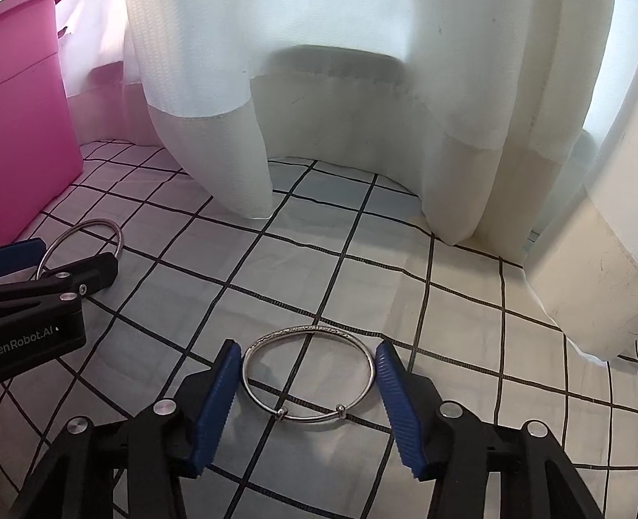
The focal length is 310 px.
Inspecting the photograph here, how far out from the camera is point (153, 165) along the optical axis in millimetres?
218

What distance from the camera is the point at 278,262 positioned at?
15.9cm

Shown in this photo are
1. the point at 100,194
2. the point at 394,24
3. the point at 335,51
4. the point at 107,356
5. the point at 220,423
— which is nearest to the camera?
the point at 220,423

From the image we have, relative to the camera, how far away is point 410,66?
0.136 meters

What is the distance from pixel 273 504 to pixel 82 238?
19.1cm

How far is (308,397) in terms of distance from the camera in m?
0.114

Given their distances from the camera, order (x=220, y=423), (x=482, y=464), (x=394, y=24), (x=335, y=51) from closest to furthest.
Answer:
(x=482, y=464), (x=220, y=423), (x=394, y=24), (x=335, y=51)

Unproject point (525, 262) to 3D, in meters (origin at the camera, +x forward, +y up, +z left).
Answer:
(0.165, 0.000, -0.132)

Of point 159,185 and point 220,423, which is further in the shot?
point 159,185

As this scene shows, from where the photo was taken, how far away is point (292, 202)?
0.192m

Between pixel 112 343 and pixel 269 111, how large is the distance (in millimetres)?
171

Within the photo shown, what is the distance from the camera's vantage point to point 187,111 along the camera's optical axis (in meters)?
0.125

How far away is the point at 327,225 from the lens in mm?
180

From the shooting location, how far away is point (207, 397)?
7.8cm

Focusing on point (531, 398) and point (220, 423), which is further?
point (531, 398)

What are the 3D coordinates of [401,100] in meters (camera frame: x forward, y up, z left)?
(0.163, 0.095, -0.050)

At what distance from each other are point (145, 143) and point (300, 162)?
0.155 meters

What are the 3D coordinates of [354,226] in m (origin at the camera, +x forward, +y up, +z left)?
(0.181, 0.020, -0.021)

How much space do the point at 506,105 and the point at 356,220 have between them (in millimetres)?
113

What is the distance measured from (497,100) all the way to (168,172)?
0.220m

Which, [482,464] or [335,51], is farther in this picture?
[335,51]

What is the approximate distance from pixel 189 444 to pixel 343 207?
16.1cm

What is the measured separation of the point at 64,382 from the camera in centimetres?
10.0
